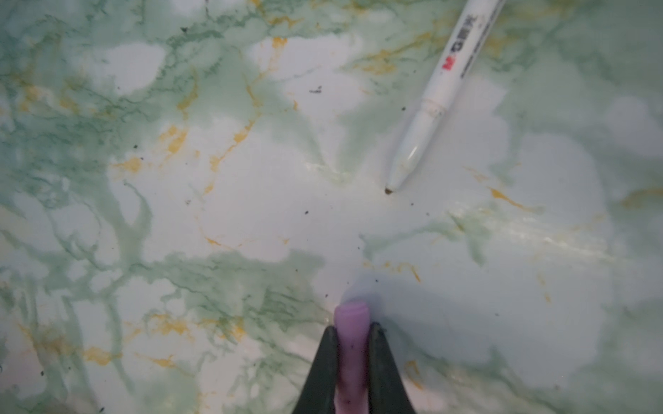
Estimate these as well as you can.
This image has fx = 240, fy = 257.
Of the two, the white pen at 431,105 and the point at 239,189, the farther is the point at 239,189.
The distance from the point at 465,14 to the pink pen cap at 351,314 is 3.9in.
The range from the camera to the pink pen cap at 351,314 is 3.4in.
